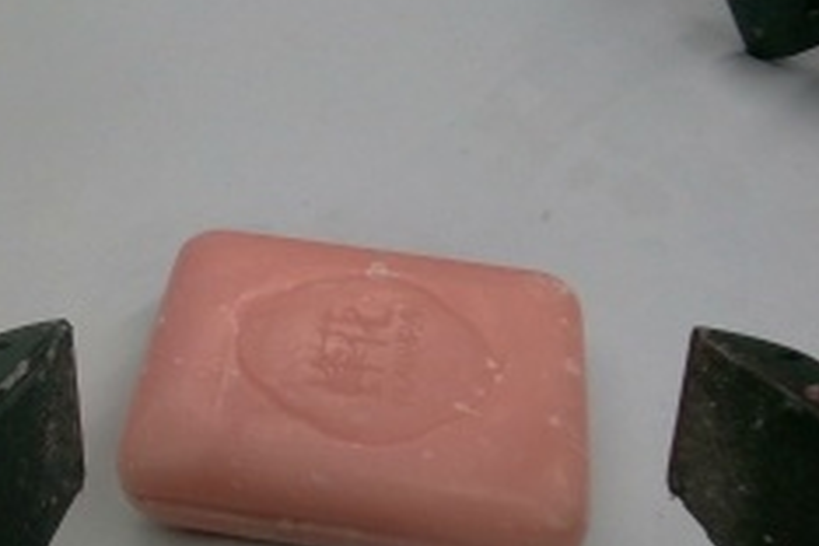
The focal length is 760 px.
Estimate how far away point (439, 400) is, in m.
0.124
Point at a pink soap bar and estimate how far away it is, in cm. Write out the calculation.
Pixel: (358, 418)
Edges: (145, 367), (587, 434)
Apparent size = √((587 − 145)² + (434 − 367)²) = 447 px
Real size ≈ 7.4 cm
Depth = focal length × real size / apparent size = 760 × 7.4 / 447 = 12.6 cm
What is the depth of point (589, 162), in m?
0.194
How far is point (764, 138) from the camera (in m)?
0.201
